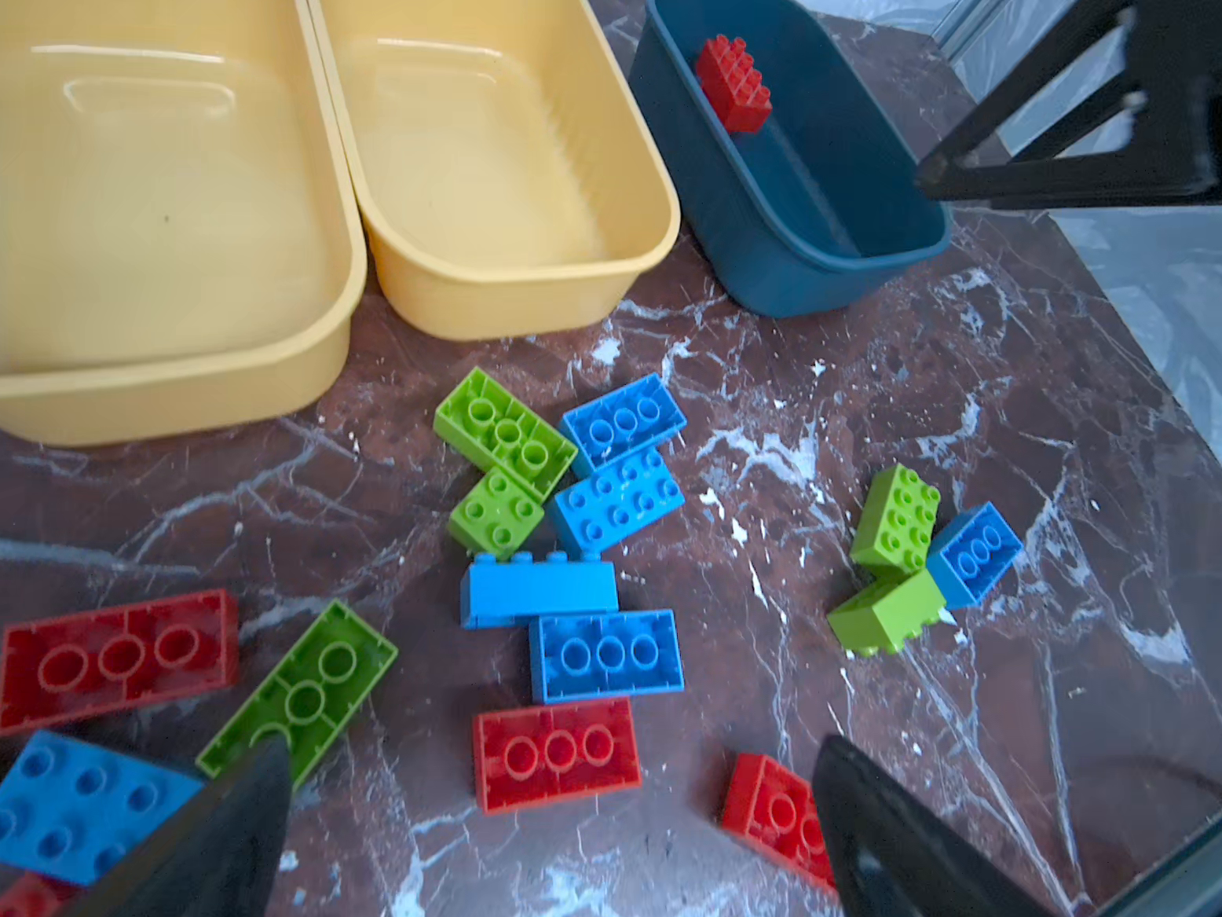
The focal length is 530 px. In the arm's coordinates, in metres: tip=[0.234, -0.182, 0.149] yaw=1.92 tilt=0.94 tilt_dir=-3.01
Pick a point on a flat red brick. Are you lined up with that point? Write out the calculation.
Flat red brick: at (556, 755)
Going straight down, the gripper lands at: (444, 754)
Error right in the picture ≈ 0.042 m
Error up in the picture ≈ -0.001 m
Picture right, in the arm's axes = (cos(yaw), sin(yaw)) = (cos(1.92), sin(1.92)) = (-0.342, 0.940)
Picture up, in the arm's axes = (-sin(yaw), cos(yaw)) = (-0.940, -0.342)
Move = error right × picture right + error up × picture up = 0.042 × (-0.342, 0.940) + (-0.001) × (-0.940, -0.342) = (-0.013, 0.040) m
New position = tip + move = (0.234, -0.182) + (-0.013, 0.040) = (0.221, -0.142) m
Length of the move = √((-0.013)² + 0.040²) = 0.042 m
Lined up (within 0.02 m)? 0.042 ≥ 0.02, so no
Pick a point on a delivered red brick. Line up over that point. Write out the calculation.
Delivered red brick: at (733, 81)
Going straight down, the gripper lands at: (444, 754)
Error right in the picture ≈ 0.166 m
Error up in the picture ≈ 0.400 m
Picture right, in the arm's axes = (cos(yaw), sin(yaw)) = (cos(1.92), sin(1.92)) = (-0.342, 0.940)
Picture up, in the arm's axes = (-sin(yaw), cos(yaw)) = (-0.940, -0.342)
Move = error right × picture right + error up × picture up = 0.166 × (-0.342, 0.940) + 0.400 × (-0.940, -0.342) = (-0.433, 0.019) m
New position = tip + move = (0.234, -0.182) + (-0.433, 0.019) = (-0.199, -0.163) m
Length of the move = √((-0.433)² + 0.019²) = 0.433 m
Lined up to begin with (within 0.02 m)? 0.433 ≥ 0.02, so no
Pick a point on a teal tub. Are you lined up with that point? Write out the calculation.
Teal tub: at (817, 269)
Going straight down, the gripper lands at: (444, 754)
Error right in the picture ≈ 0.189 m
Error up in the picture ≈ 0.235 m
Picture right, in the arm's axes = (cos(yaw), sin(yaw)) = (cos(1.92), sin(1.92)) = (-0.342, 0.940)
Picture up, in the arm's axes = (-sin(yaw), cos(yaw)) = (-0.940, -0.342)
Move = error right × picture right + error up × picture up = 0.189 × (-0.342, 0.940) + 0.235 × (-0.940, -0.342) = (-0.286, 0.097) m
New position = tip + move = (0.234, -0.182) + (-0.286, 0.097) = (-0.052, -0.085) m
Length of the move = √((-0.286)² + 0.097²) = 0.302 m
Lined up (within 0.02 m)? 0.302 ≥ 0.02, so no
